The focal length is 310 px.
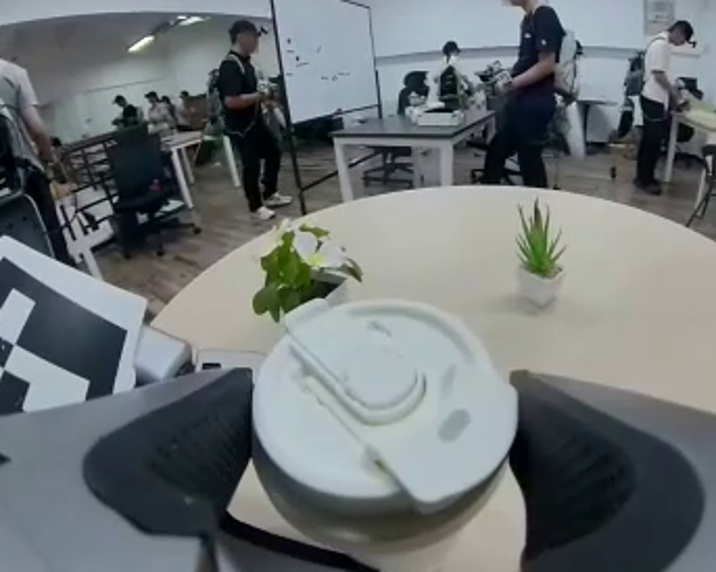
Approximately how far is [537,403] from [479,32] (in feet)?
15.546

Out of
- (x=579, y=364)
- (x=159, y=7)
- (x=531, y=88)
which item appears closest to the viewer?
(x=579, y=364)

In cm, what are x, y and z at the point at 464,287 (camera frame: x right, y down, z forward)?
(15.0, 0.4, 43.5)

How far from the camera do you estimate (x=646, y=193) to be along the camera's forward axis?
220.9 cm

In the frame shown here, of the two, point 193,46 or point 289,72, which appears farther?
point 193,46

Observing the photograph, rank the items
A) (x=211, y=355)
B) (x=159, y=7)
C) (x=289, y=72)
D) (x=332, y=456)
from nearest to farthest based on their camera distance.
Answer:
(x=332, y=456), (x=211, y=355), (x=289, y=72), (x=159, y=7)

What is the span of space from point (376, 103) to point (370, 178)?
0.841 m

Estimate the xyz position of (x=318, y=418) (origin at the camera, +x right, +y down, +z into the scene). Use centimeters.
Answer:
(-1.0, 3.4, 8.0)

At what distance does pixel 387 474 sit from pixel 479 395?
30 millimetres

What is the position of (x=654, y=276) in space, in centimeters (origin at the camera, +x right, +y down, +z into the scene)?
(44.7, 0.7, 37.1)

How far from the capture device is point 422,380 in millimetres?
83

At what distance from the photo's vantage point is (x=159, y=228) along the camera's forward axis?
9.040 feet

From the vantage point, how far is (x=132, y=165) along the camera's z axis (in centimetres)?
229.2

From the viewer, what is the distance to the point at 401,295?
0.440 m

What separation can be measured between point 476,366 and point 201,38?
18.663ft

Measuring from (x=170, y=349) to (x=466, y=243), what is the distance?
50.1 centimetres

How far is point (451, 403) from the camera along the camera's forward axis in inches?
3.12

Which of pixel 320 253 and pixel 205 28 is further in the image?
pixel 205 28

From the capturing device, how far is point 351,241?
590 millimetres

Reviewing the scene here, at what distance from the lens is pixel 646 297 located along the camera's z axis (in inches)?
13.57

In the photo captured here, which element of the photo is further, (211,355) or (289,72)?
(289,72)

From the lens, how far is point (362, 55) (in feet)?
6.947

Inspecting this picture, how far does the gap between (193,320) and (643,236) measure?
0.779 m
